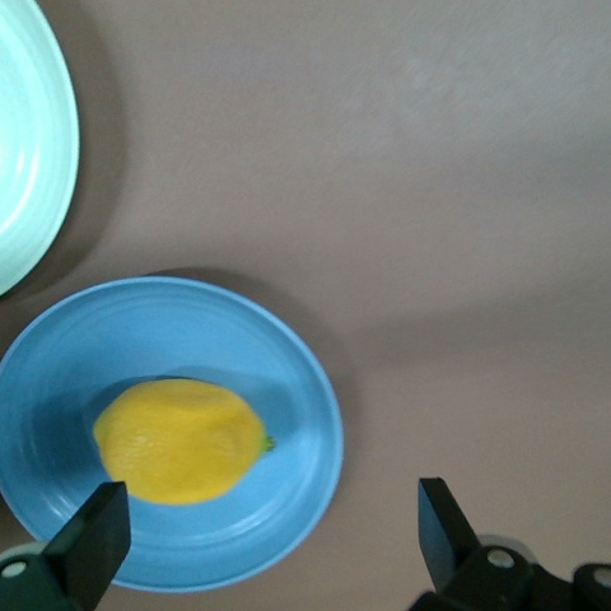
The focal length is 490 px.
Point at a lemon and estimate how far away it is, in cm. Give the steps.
Location: (181, 439)
Endpoints: (129, 390), (229, 489)
Apparent span = √((229 - 129)² + (489 - 390)²) = 141 px
Actual span ≈ 7.2 cm
Distance = focal length · actual span / apparent span = 490 · 7.2 / 141 = 25.0 cm
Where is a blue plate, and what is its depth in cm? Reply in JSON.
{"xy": [121, 334], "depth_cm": 27.6}
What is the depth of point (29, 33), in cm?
23.0
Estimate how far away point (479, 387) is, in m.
0.30
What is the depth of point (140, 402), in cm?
24.4
